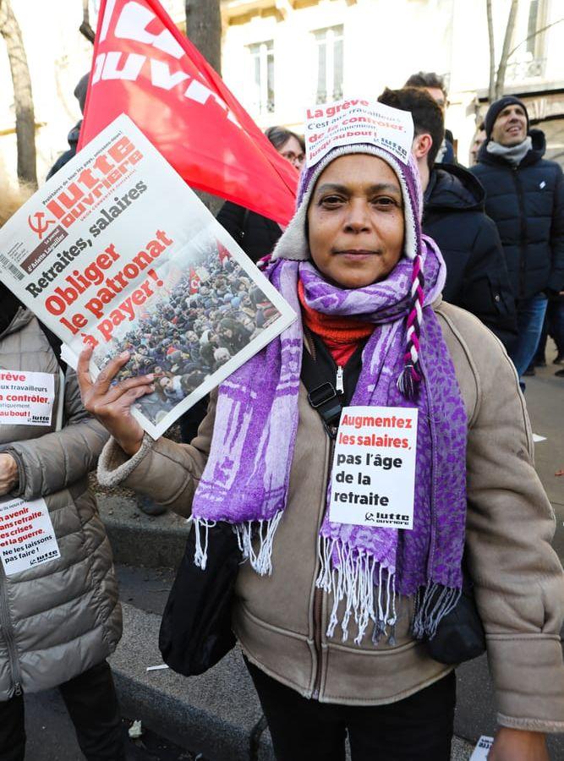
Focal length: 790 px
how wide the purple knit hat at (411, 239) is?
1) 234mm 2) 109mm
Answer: 1)
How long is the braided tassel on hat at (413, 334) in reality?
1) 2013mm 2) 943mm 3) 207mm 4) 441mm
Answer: 3)
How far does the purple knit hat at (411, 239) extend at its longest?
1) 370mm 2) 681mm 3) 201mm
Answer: 1)
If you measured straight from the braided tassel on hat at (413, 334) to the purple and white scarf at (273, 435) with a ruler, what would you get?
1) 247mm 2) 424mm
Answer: 1)
